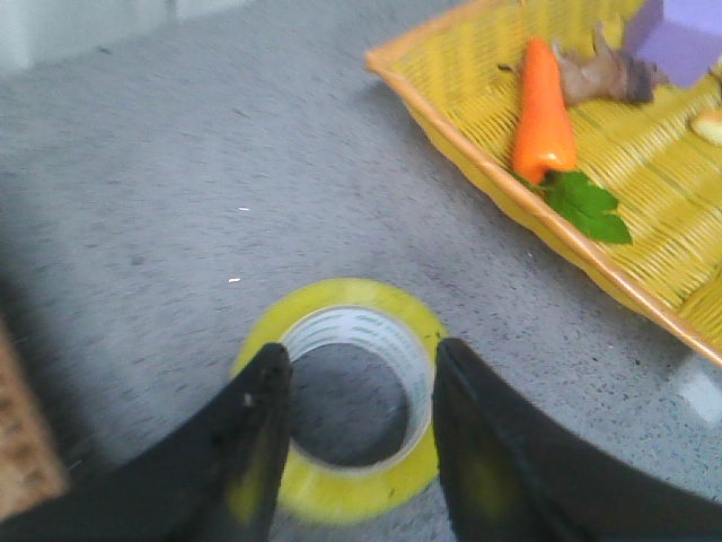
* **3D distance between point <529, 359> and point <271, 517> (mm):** 268
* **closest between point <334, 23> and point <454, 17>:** point <454, 17>
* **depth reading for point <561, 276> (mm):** 371
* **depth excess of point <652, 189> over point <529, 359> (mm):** 76
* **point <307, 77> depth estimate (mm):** 434
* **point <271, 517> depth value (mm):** 97
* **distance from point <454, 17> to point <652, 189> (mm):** 192
